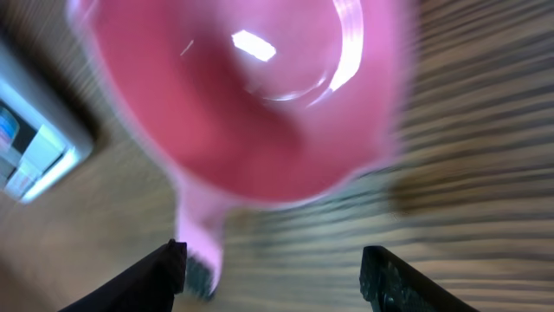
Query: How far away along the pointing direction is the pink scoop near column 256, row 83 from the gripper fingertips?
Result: 2.2 cm
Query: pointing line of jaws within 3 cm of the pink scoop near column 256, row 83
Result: no
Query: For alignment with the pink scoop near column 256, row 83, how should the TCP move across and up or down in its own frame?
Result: left: 0.6 cm, then up: 5.4 cm
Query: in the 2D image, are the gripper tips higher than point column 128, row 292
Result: yes
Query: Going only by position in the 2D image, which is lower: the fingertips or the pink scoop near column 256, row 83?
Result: the fingertips
